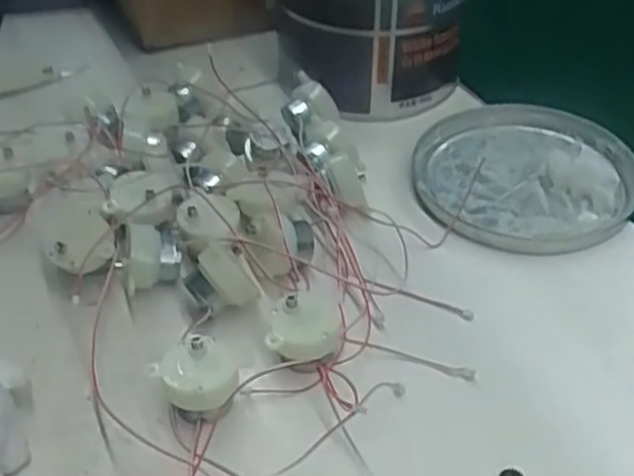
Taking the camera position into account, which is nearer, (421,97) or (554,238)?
(554,238)

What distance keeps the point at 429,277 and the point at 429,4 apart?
0.183 m

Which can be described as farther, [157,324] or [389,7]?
[389,7]

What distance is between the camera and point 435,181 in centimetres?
44.0

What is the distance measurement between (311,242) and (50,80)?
0.263 metres

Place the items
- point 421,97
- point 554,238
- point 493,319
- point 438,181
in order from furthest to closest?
point 421,97 > point 438,181 > point 554,238 > point 493,319

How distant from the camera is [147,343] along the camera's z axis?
1.107 feet

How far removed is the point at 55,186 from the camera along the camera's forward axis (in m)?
0.390

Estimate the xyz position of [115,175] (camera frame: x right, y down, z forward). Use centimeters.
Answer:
(-10.8, -3.4, 39.5)

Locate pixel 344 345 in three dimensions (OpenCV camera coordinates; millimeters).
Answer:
(12, 49, 331)

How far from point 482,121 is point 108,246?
0.840ft

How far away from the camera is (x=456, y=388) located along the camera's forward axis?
12.76 inches

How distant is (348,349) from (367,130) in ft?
0.628

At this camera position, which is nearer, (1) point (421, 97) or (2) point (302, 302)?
(2) point (302, 302)

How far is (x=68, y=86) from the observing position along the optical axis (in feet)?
1.631

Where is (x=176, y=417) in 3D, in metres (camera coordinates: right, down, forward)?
(-0.059, 0.076, 0.308)

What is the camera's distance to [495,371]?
0.330 metres

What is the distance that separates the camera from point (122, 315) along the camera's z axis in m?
0.356

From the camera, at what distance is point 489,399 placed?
32.1cm

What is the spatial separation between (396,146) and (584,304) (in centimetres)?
16.4

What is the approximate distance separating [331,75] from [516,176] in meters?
0.134

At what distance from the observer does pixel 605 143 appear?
47.0 cm

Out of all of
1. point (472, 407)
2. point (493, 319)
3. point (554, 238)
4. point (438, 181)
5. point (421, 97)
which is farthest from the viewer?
point (421, 97)
